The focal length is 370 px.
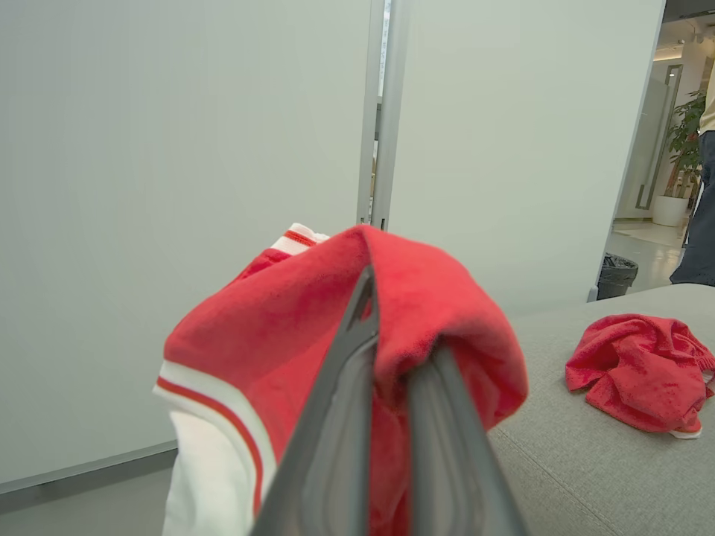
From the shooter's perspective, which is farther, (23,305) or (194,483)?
(23,305)

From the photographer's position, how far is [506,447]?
1.369 ft

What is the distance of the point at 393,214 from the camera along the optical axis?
0.798 m

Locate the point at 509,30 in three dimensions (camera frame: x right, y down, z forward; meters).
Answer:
(0.347, -0.547, 0.787)

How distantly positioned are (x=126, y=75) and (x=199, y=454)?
0.575 meters

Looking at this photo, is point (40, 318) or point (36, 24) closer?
point (36, 24)

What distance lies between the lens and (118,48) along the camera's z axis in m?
0.497

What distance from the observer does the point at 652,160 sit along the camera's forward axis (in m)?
3.518

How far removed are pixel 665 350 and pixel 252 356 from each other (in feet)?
1.549

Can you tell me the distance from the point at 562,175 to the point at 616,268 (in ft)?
1.669

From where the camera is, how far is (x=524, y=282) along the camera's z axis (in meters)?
1.089

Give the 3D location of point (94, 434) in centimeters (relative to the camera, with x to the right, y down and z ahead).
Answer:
(-45.3, 28.8, 64.5)

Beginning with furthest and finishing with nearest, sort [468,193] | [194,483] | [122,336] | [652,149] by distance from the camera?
[652,149]
[468,193]
[122,336]
[194,483]

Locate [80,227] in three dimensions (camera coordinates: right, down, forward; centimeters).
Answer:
(-40.8, -6.1, 54.7)

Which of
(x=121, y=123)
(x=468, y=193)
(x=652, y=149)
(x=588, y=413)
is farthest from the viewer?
(x=652, y=149)

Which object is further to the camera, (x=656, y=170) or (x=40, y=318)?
(x=656, y=170)

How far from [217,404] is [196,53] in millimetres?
582

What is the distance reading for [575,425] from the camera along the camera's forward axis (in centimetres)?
41.3

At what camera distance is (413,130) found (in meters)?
0.757

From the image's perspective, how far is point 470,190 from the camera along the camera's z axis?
2.879 ft

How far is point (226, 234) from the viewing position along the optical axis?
2.129 feet

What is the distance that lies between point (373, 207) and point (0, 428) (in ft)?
2.408

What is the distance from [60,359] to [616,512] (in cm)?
76.2
